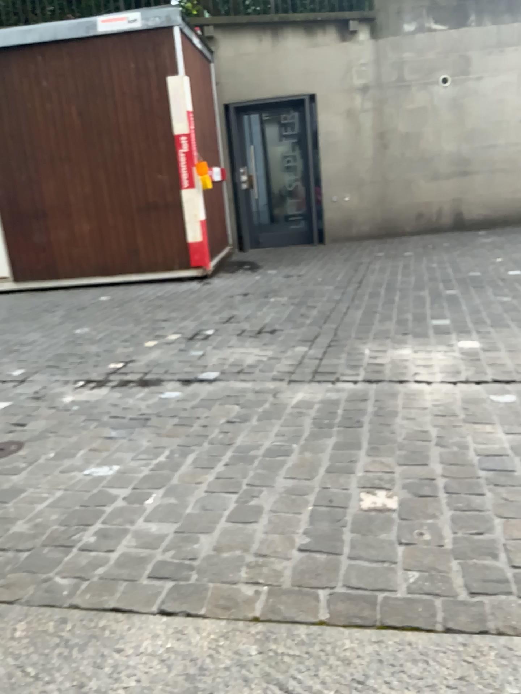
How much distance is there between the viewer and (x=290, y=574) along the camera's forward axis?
1282 millimetres

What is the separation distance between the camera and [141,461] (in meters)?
1.98

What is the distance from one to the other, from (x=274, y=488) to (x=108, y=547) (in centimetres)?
50

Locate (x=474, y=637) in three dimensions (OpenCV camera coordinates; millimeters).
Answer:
(392, 542, 1062)

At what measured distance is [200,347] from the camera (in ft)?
11.8

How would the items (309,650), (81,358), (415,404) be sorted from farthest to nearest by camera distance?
(81,358) → (415,404) → (309,650)

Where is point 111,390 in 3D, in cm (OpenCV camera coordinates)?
(-72, 25, 285)

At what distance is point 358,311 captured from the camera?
160 inches

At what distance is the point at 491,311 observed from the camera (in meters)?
3.78

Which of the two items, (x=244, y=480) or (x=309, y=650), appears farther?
(x=244, y=480)

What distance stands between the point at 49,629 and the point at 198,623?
309 mm

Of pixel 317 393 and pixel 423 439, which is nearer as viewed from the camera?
pixel 423 439

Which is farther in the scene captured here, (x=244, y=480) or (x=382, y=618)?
(x=244, y=480)

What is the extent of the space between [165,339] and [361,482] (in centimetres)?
238

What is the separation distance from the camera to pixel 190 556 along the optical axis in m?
1.39

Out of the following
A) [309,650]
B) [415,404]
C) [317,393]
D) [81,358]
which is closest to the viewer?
[309,650]

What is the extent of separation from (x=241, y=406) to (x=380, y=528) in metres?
1.13

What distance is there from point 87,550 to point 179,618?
382mm

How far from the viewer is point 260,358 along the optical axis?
10.7ft

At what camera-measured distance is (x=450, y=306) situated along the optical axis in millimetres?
3994

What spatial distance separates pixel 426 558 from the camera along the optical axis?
4.27 ft

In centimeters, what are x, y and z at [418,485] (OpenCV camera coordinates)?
(45, 41, 165)

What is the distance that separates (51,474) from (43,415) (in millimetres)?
692
